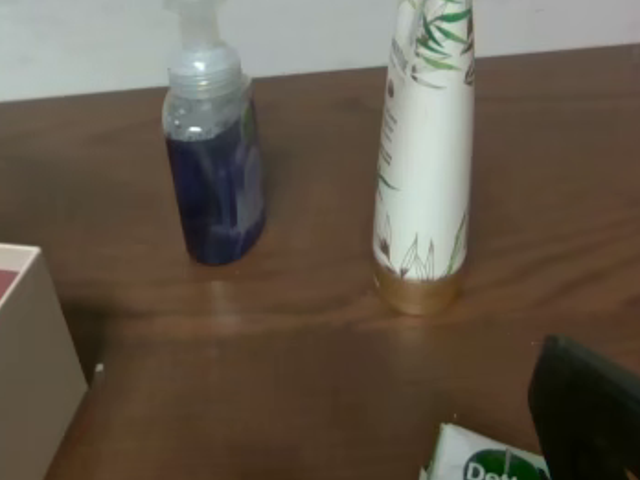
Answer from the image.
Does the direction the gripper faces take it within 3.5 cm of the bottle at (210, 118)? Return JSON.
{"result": false}

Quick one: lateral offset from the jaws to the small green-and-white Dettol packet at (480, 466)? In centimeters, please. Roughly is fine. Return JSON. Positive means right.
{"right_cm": 9}

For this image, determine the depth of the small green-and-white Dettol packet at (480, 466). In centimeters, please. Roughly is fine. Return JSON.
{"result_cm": 22}

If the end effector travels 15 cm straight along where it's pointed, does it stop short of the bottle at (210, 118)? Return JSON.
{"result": true}

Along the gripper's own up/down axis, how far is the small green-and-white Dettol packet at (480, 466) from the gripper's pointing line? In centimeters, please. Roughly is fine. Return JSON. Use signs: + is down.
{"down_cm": 12}

